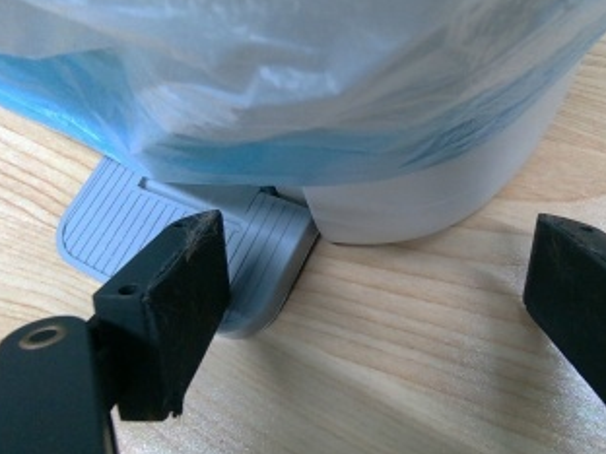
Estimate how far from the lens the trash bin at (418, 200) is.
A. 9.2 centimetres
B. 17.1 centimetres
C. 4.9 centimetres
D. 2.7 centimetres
A
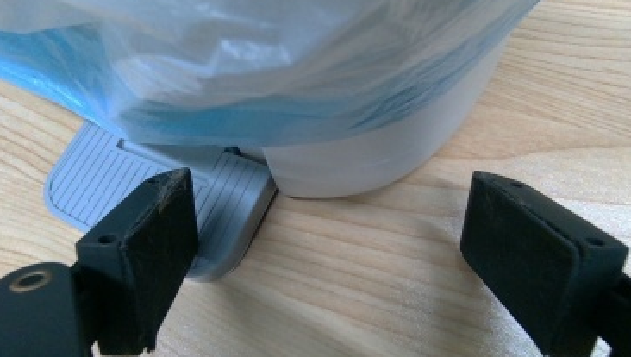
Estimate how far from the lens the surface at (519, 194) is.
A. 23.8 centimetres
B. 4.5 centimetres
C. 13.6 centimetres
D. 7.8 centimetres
D
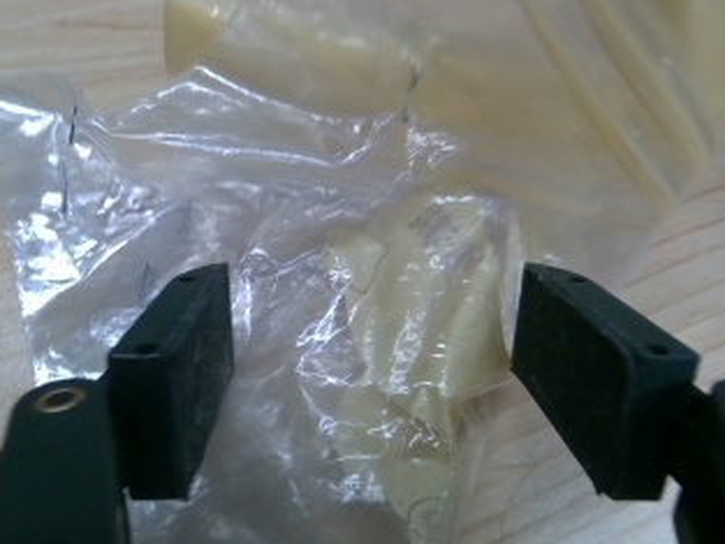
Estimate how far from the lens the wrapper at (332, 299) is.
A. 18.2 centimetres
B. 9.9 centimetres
B
